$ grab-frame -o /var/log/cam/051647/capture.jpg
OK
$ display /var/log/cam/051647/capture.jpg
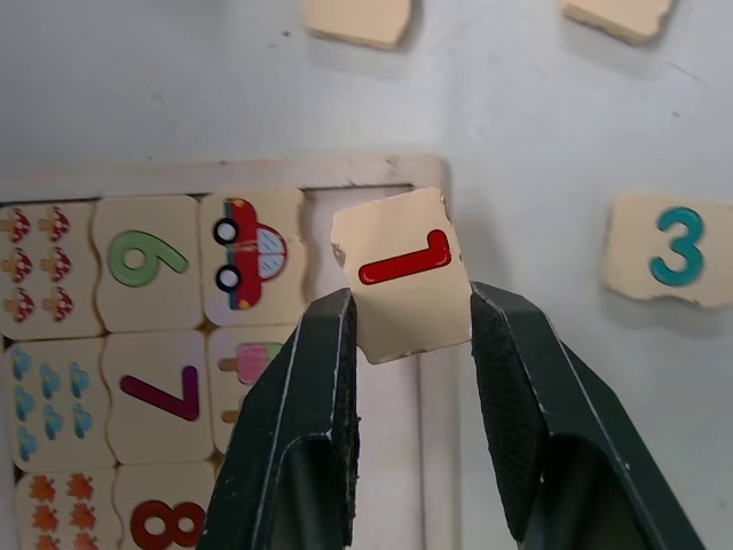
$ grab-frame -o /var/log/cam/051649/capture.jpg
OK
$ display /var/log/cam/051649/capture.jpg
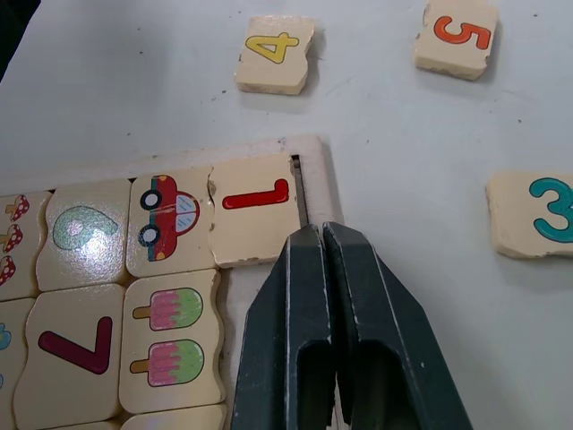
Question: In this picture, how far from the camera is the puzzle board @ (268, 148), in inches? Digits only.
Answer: 4.9

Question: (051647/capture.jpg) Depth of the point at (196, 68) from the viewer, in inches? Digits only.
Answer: 4.8

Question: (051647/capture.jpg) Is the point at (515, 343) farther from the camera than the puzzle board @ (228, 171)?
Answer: no

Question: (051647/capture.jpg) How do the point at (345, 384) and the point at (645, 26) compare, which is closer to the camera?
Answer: point at (345, 384)

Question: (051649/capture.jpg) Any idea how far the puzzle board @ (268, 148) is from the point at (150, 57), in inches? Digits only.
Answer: 2.8

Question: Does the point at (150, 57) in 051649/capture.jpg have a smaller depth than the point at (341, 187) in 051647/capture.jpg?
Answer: no

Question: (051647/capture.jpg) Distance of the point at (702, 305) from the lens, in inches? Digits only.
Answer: 4.8

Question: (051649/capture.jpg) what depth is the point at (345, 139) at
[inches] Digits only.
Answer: 4.9

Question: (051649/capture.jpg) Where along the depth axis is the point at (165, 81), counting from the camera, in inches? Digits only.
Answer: 5.6

